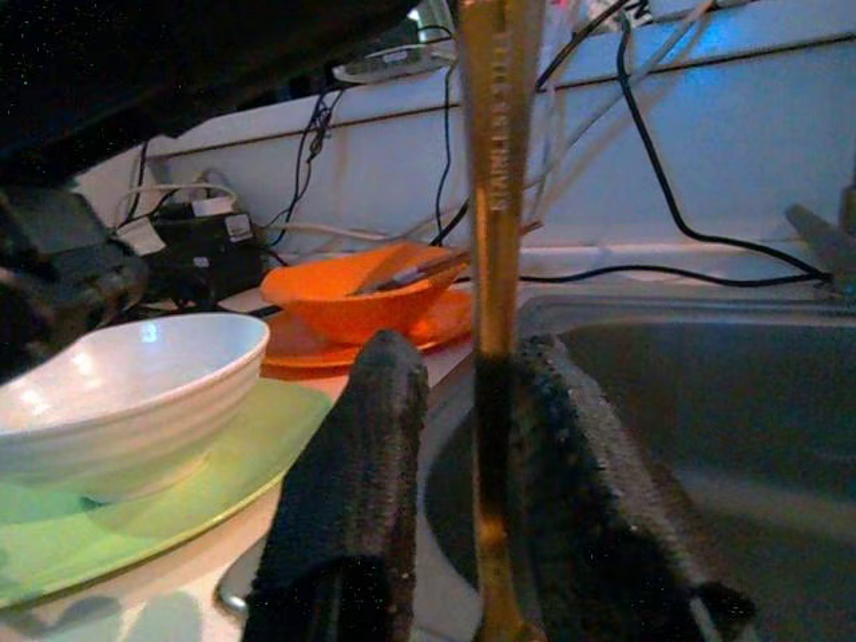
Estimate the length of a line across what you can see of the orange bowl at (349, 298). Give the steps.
Real size: about 13.5 cm
Edge pixels: (292, 311), (454, 277)
Size in the image = sqrt((454 - 292)^2 + (311 - 277)^2) = 166 px
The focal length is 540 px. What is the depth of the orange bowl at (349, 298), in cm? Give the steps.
Depth = focal length * real size / size in the image = 540 * 13.5 / 166 = 43.9 cm
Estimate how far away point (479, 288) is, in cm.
8.1
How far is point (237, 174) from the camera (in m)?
0.79
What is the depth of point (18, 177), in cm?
8.4
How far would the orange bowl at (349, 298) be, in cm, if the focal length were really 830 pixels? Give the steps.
Depth = focal length * real size / size in the image = 830 * 13.5 / 166 = 67.5 cm
